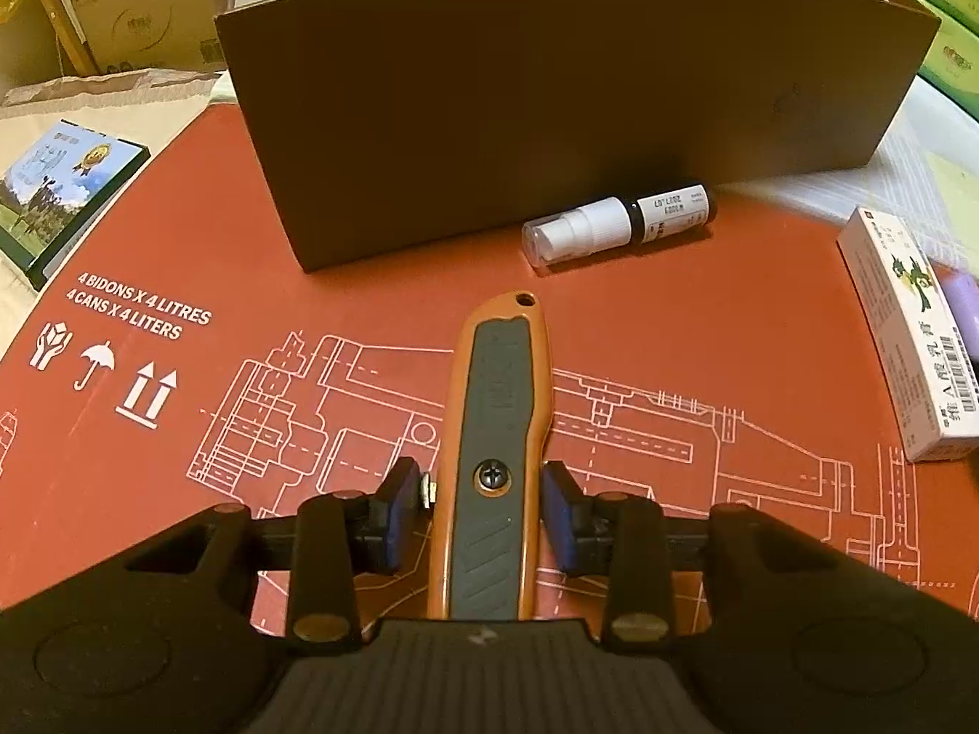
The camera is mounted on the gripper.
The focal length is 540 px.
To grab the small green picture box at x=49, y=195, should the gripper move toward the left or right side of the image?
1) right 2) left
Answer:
2
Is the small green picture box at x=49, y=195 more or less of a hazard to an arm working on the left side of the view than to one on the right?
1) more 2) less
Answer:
1
